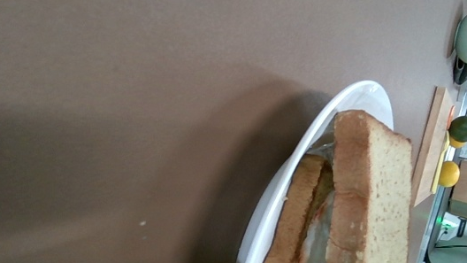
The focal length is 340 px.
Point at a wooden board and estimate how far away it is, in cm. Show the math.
Location: (436, 127)
Endpoints: (417, 203), (445, 88)
Size in pixels = sqrt((445 - 417)^2 + (203 - 88)^2) = 118 px
Real size: about 23.9 cm
Depth = focal length * real size / size in pixels = 340 * 23.9 / 118 = 68.9 cm
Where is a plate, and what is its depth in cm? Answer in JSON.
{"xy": [367, 96], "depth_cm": 20.5}
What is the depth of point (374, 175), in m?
0.177
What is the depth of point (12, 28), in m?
0.076
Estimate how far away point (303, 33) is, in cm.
18.3
